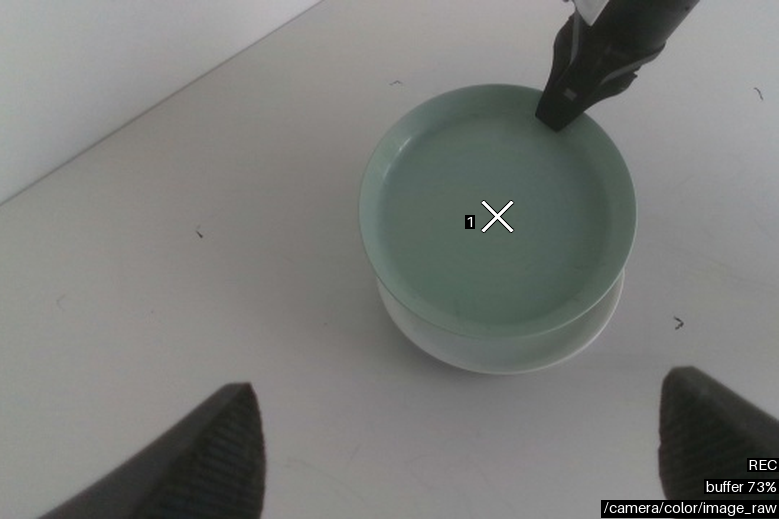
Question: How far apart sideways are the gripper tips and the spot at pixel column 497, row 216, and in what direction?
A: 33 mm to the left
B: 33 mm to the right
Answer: B: 33 mm to the right

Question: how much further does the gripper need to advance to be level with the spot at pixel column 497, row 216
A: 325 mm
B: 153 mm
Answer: A: 325 mm

